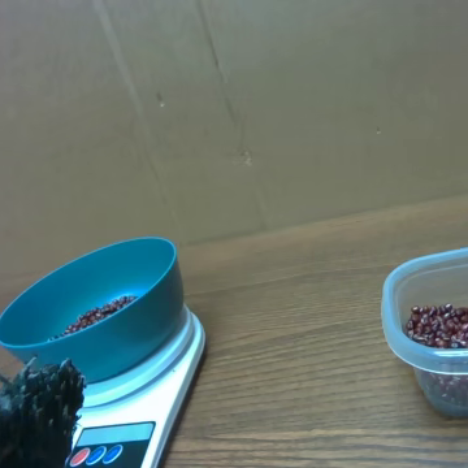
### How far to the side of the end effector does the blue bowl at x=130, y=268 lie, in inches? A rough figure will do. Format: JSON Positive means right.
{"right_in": -7}

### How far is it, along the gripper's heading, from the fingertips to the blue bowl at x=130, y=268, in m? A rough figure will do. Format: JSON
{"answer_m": 0.33}

